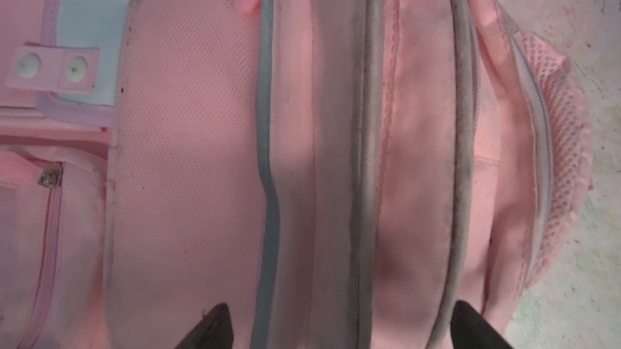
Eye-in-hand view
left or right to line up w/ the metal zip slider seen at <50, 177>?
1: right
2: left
2
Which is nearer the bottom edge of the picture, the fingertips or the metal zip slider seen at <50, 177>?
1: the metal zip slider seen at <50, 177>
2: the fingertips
2
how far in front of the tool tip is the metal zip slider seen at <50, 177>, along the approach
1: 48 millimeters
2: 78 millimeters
2
